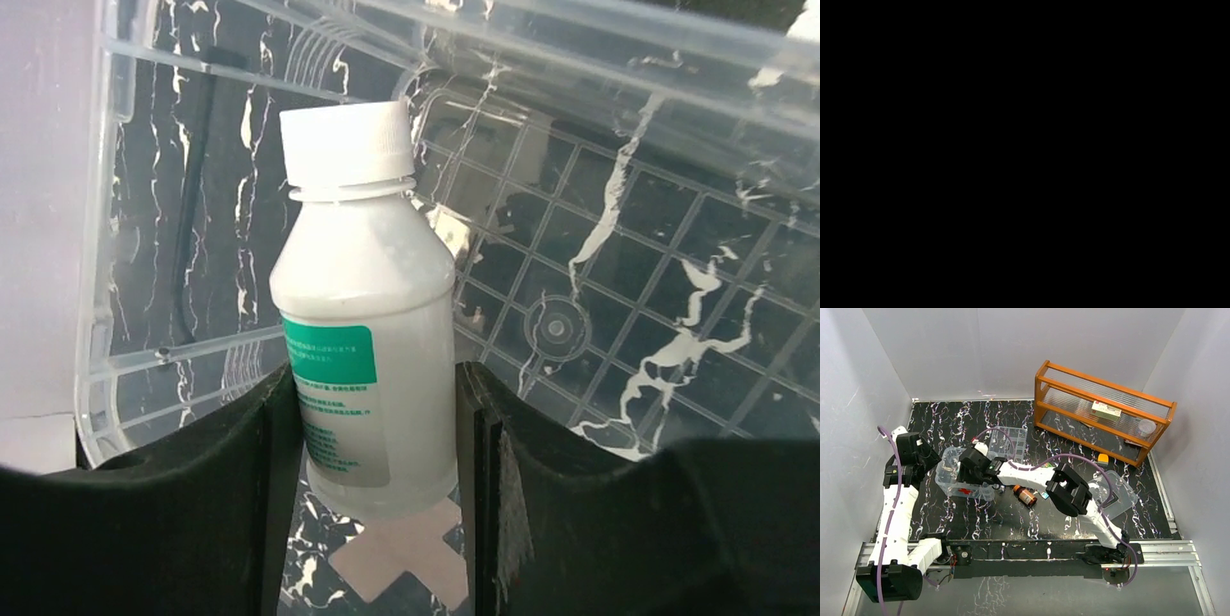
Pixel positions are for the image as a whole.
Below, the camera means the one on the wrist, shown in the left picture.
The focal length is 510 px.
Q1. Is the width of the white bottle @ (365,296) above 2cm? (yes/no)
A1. yes

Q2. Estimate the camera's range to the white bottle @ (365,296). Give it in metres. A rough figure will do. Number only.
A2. 0.11

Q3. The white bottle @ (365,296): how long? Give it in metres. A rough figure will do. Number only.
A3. 0.10

